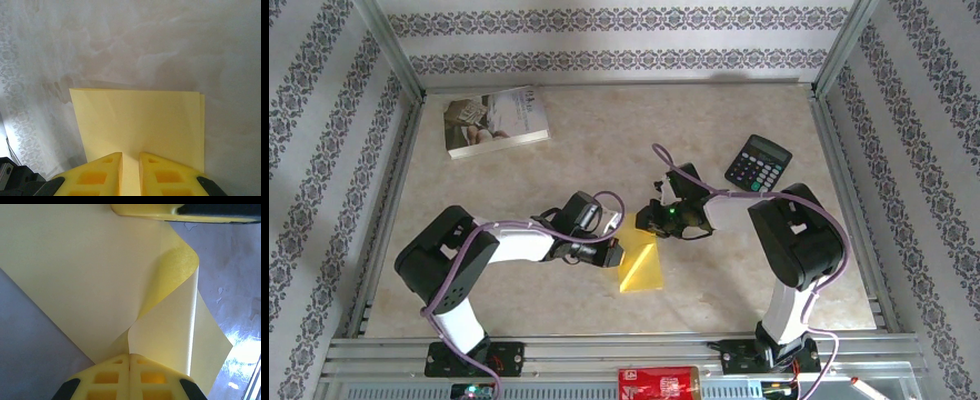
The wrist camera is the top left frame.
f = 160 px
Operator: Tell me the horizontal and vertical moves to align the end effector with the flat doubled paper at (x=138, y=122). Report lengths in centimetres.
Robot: Right by 0.4 cm; up by 2.4 cm
